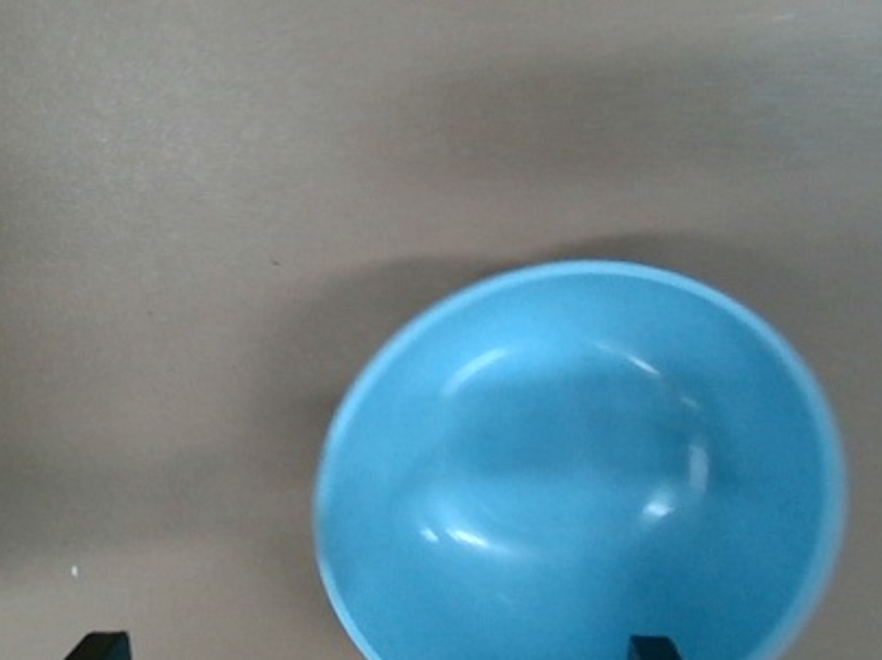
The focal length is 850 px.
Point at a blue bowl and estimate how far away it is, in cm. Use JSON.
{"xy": [580, 489], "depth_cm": 25.0}
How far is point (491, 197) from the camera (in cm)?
23.9
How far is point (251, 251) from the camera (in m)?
0.241
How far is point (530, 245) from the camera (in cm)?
24.2
